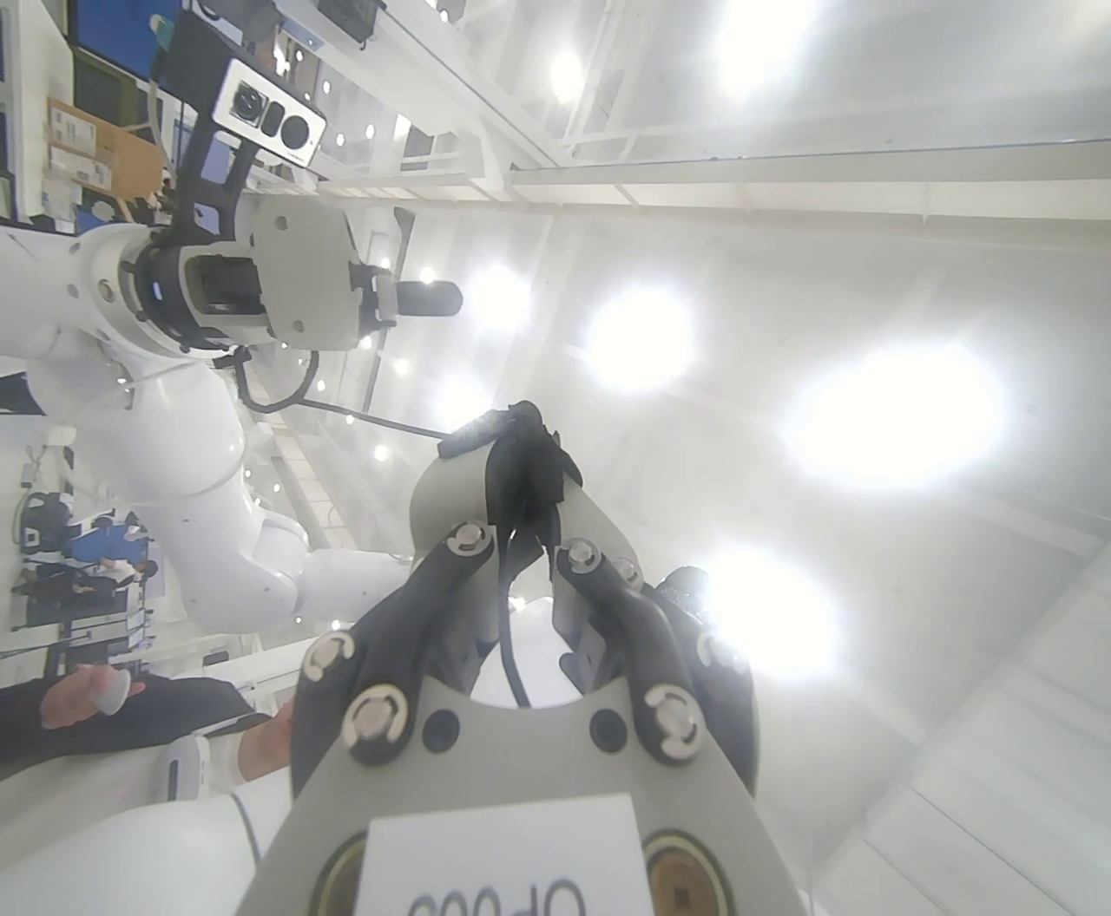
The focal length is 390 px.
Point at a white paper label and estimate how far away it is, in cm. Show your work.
Position in the image: (573, 857)
Endpoints: (365, 855), (641, 855)
Apparent span = 641 − 365 = 276 px
Real span ≈ 3.4 cm
Depth = focal length × real span ÷ apparent span = 390 × 3.4 ÷ 276 = 4.8 cm
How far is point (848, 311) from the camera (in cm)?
362.9
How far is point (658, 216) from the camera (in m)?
4.519
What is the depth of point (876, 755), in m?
3.881
